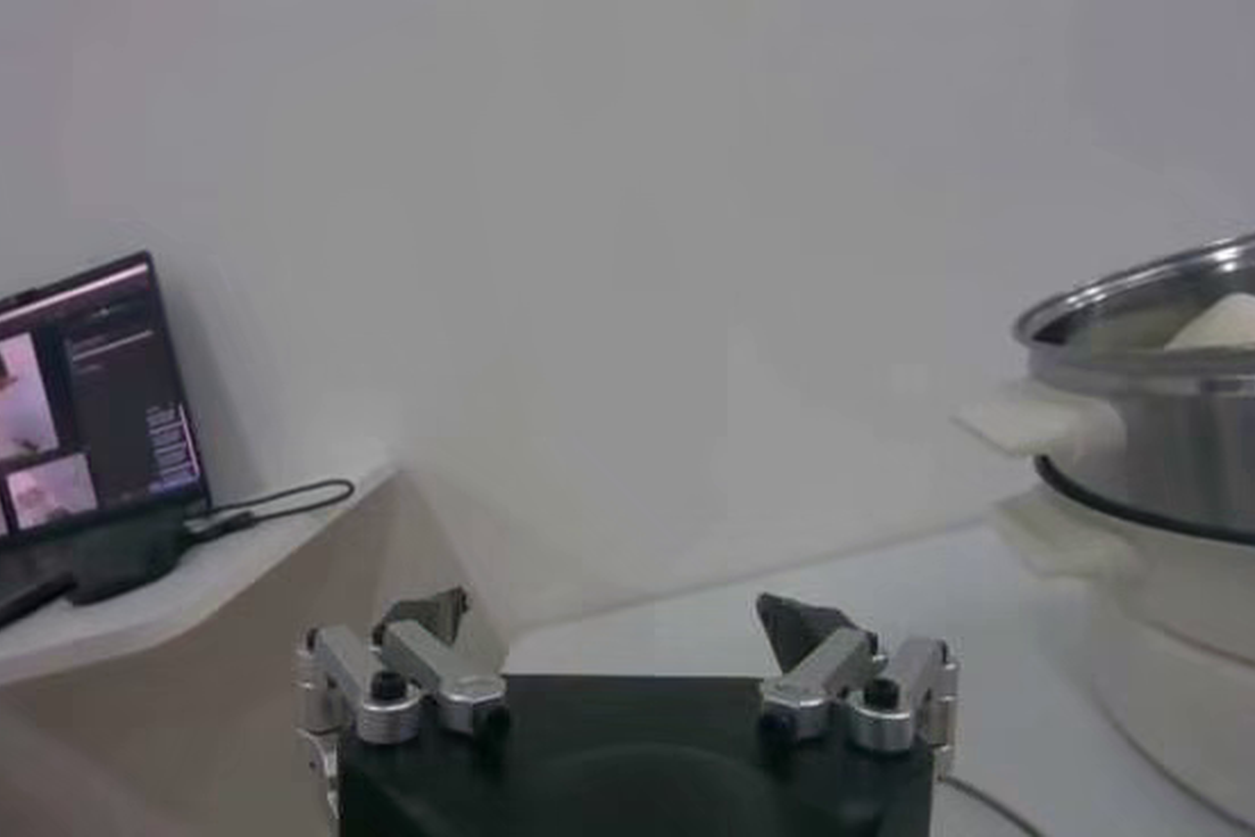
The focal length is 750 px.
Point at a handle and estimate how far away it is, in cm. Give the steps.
Location: (1033, 419)
Edges: (958, 412), (1121, 427)
Apparent span = √((1121 − 958)² + (427 − 412)²) = 164 px
True span ≈ 7.1 cm
Distance from the camera = focal length × true span ÷ apparent span = 750 × 7.1 ÷ 164 = 32.5 cm
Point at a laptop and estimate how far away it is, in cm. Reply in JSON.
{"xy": [28, 401], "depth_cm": 74.1}
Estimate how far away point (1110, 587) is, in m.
0.348
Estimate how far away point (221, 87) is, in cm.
68.6
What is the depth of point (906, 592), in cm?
58.9
